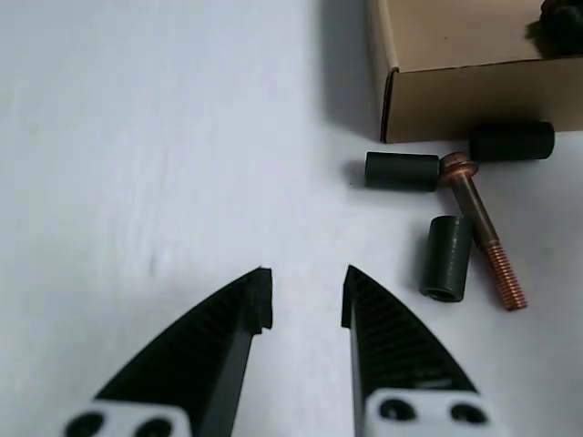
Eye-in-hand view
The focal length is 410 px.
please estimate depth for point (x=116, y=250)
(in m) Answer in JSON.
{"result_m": 0.207}
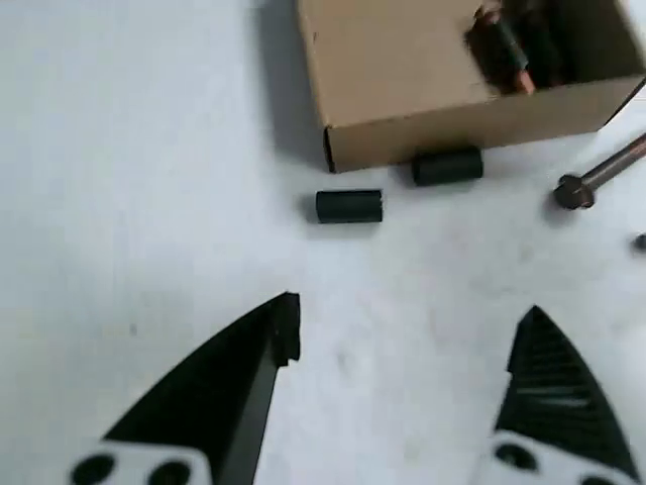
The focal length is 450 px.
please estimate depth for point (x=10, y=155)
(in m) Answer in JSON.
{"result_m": 0.279}
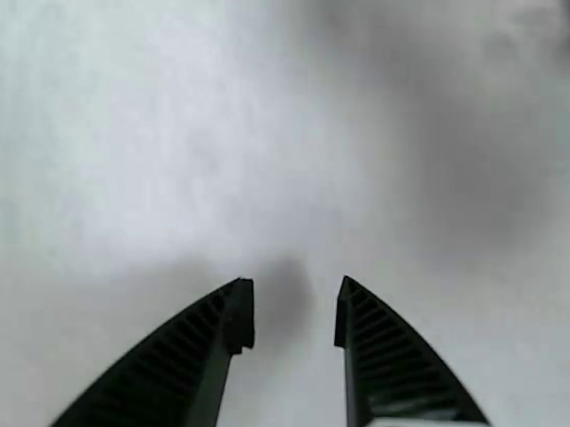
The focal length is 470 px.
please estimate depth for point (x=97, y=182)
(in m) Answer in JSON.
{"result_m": 0.160}
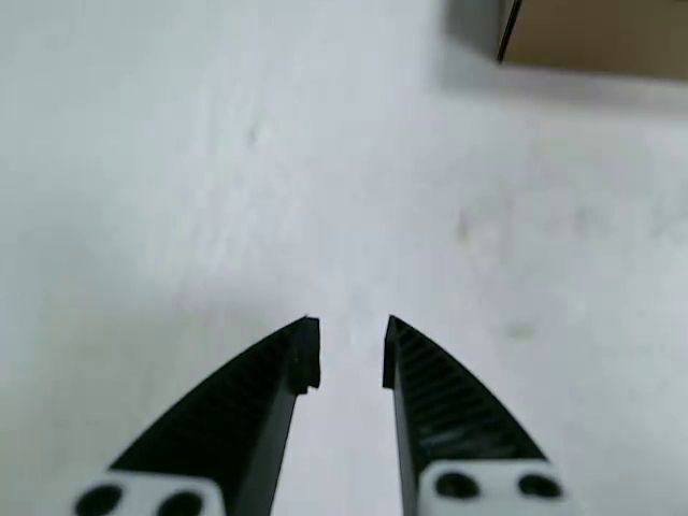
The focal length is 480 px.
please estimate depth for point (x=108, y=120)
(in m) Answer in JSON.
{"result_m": 0.240}
